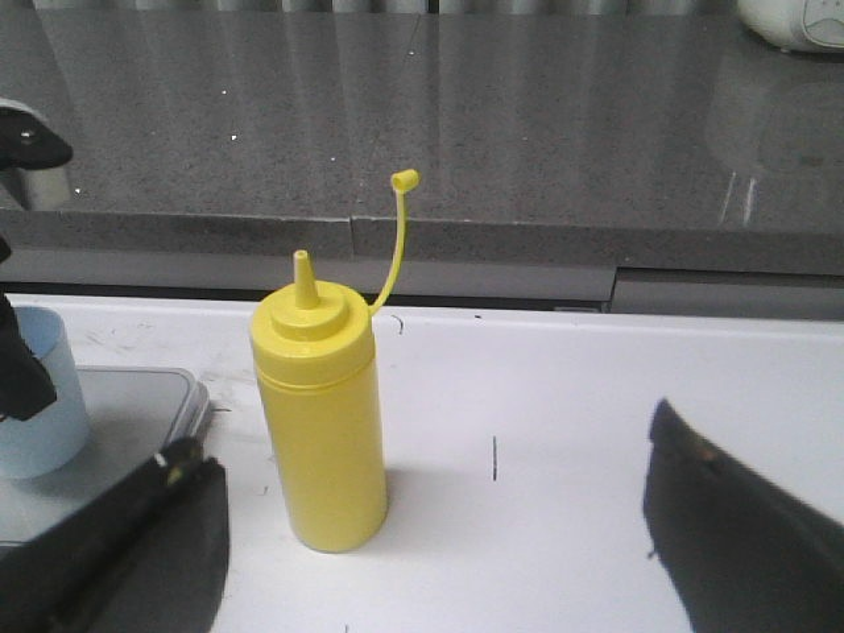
Slicing the image top to bottom at a point between the pale blue cup near (40,445) and the yellow seasoning bottle near (311,326), would the pale blue cup near (40,445) be in the right or left half? left
If the photo were flipped vertically, which side would the pale blue cup near (40,445) be on, right or left? left
